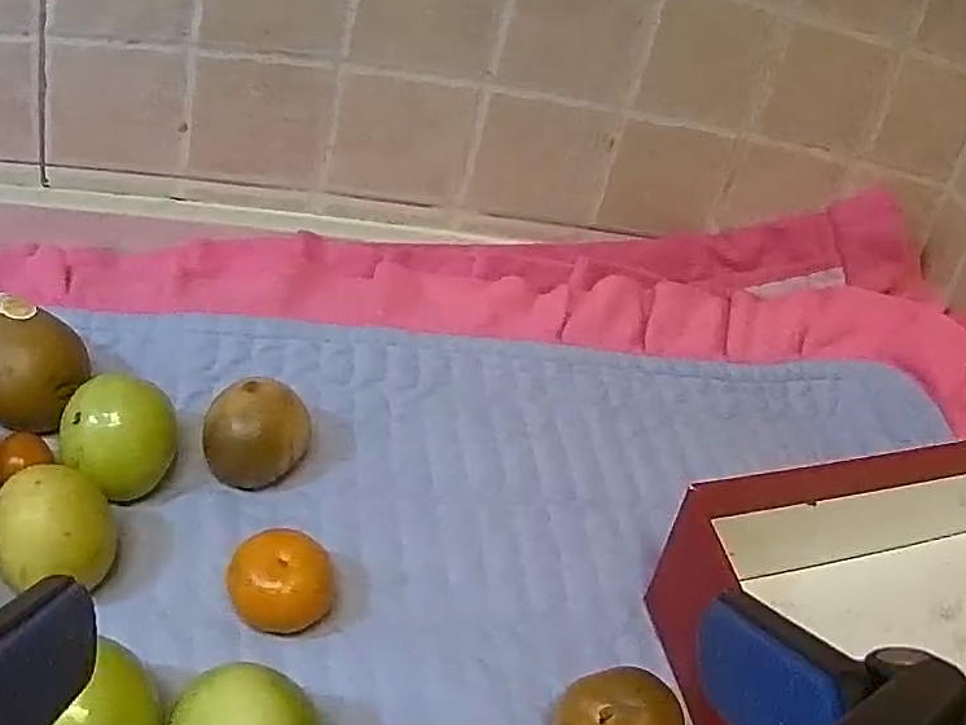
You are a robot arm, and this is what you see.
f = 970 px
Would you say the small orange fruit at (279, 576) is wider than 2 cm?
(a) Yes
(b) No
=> (a) Yes
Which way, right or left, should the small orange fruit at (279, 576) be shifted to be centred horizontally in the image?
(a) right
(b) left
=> (a) right
